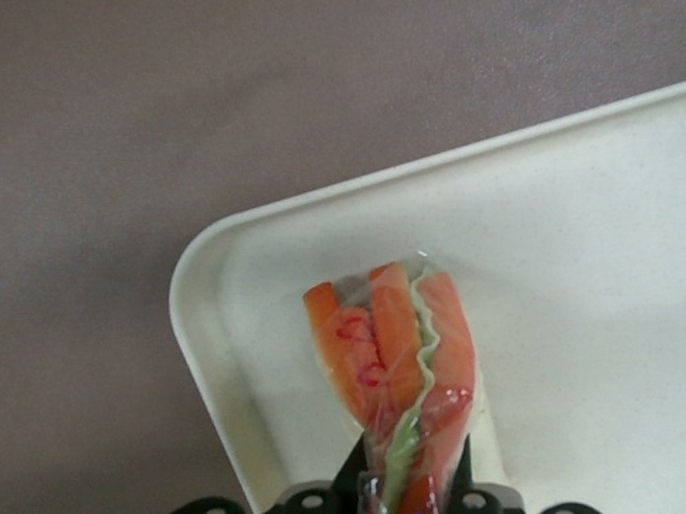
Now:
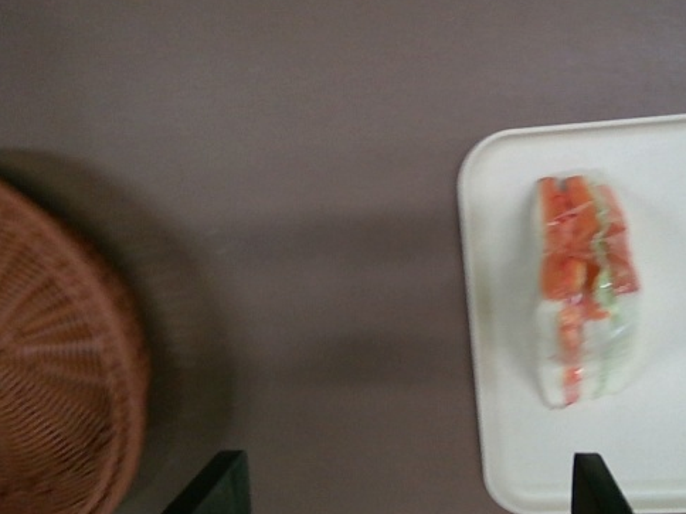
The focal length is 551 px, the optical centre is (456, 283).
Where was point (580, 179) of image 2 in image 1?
[393, 270]
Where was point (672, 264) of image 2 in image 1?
[584, 376]
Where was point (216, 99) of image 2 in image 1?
out of view
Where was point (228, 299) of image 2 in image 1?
out of view
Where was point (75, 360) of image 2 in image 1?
out of view
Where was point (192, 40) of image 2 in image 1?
out of view
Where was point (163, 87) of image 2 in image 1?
out of view
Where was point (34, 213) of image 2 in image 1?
out of view
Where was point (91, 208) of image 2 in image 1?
out of view
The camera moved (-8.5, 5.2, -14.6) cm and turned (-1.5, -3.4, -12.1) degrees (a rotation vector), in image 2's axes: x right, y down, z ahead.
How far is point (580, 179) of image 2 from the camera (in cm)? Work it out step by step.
In image 1: (393, 270)
Lens distortion: small
Corrected for the turn = (393, 270) rotated by (1.5, 3.4, 12.1) degrees = (431, 246)
Shift in x = 431 - 580 = -149 px
Pixels from centre = 431 - 456 = -25 px
Depth = (focal length × move right - pixels from centre × move ahead) / shift = (551 × (-8.5) - (-25) × (-14.6)) / (-149) = (-4683.5 - 365) / (-149) = -5048.5 / (-149) = 33.9 cm
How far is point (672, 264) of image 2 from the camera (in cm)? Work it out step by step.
In image 1: (584, 376)
Lens distortion: small
Corrected for the turn = (584, 376) rotated by (1.5, 3.4, 12.1) degrees = (597, 391)
Shift in y = 391 - 264 = 127 px
Pixels from centre = 391 - 283 = 108 px
Depth = (focal length × move down - pixels from centre × move ahead) / shift = (551 × 5.2 - 108 × (-14.6)) / 127 = (2865.2 - (-1576.8)) / 127 = 4442 / 127 = 35.0 cm
